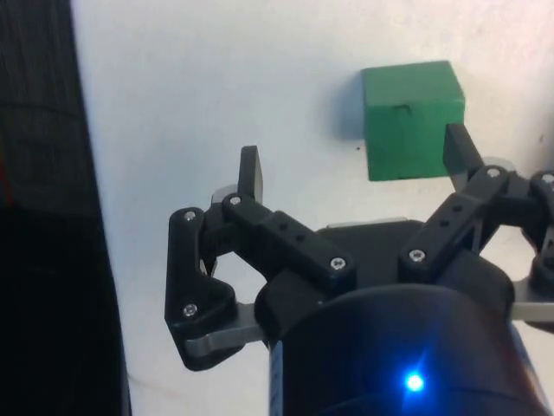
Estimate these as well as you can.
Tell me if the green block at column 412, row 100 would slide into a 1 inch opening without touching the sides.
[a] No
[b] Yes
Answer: a
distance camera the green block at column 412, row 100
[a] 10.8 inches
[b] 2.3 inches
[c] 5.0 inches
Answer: a
